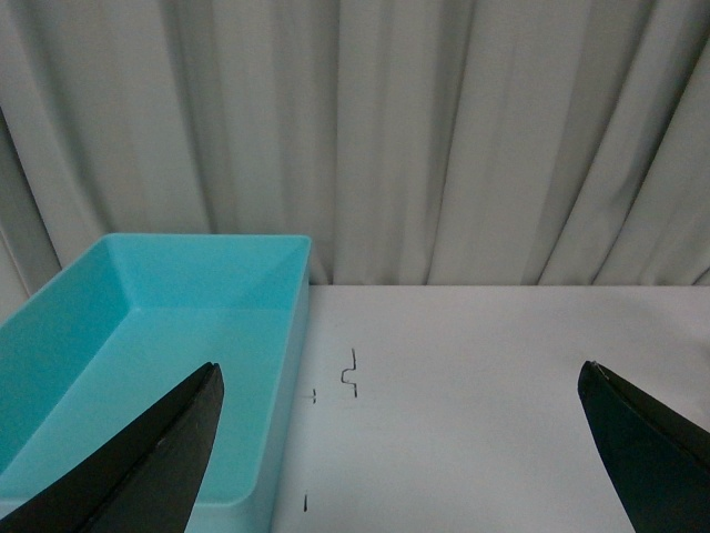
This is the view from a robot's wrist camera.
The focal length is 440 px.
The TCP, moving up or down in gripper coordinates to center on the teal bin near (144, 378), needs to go 9.8 in down.
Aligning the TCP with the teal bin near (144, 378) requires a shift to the left.
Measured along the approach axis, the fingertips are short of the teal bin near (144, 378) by 10.2 in.
